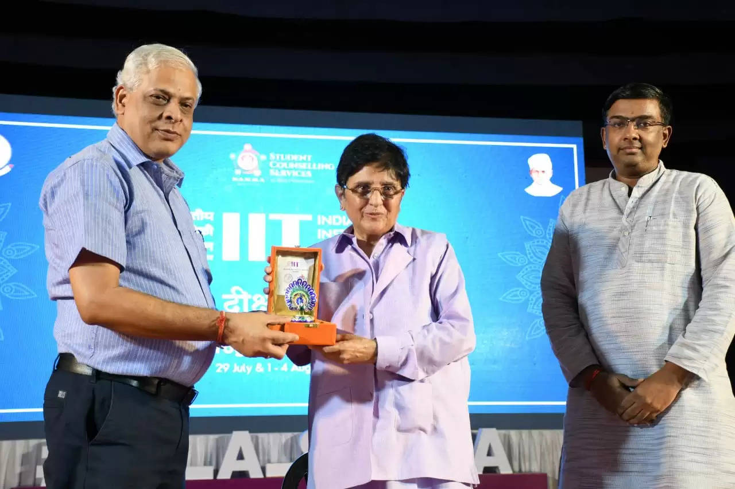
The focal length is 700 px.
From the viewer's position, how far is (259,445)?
3646 mm

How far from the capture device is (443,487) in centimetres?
185

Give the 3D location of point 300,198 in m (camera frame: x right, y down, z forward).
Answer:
(-0.37, -0.26, 3.88)

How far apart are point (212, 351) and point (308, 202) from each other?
2.14 m

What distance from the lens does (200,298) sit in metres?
1.78

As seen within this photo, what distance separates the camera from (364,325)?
6.43 ft

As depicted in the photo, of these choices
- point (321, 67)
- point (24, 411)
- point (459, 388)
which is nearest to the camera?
point (459, 388)

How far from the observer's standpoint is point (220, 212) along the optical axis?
12.5ft

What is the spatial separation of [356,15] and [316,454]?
3028mm

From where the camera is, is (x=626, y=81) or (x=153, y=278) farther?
(x=626, y=81)

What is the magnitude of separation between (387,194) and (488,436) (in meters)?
2.21

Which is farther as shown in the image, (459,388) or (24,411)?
(24,411)

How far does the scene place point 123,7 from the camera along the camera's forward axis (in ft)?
13.1

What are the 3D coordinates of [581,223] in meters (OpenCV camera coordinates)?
(0.72, -0.07, 2.35)

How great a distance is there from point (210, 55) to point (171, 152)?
2.55 m

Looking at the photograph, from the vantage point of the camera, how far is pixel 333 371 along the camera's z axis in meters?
1.96

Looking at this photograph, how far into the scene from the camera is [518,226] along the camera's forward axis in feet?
13.4

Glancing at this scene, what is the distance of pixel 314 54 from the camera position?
4320mm

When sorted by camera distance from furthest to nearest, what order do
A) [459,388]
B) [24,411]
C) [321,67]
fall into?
[321,67] → [24,411] → [459,388]

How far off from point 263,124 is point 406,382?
7.79ft

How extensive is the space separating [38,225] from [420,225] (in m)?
2.06

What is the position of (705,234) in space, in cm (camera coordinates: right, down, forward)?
(104, -3, 214)
